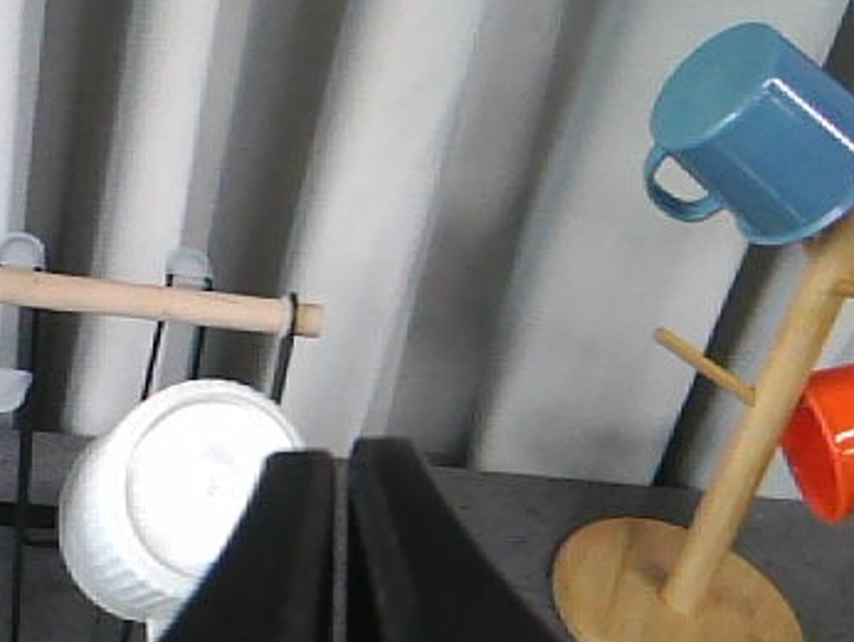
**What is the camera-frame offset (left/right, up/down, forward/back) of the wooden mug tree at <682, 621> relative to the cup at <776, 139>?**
Left by 3 millimetres / down by 233 millimetres / forward by 133 millimetres.

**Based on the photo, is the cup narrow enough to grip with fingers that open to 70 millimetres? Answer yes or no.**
No.

